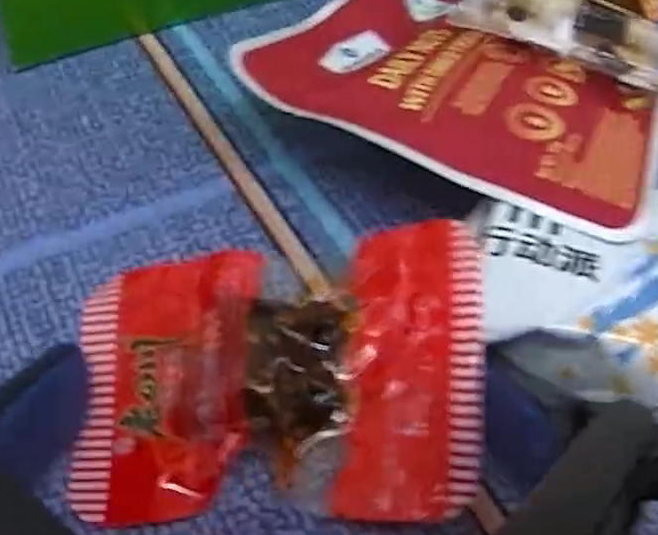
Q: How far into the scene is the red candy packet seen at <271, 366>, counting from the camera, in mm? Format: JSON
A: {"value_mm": 141}
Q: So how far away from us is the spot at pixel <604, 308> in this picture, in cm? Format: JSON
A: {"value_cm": 15.0}
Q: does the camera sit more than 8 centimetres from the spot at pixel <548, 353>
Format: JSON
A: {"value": true}
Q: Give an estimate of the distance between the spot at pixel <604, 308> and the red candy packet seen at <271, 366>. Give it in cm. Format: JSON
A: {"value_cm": 7.0}
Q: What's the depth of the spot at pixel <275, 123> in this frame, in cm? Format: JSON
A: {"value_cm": 22.0}
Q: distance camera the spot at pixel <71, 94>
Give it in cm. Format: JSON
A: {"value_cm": 22.3}
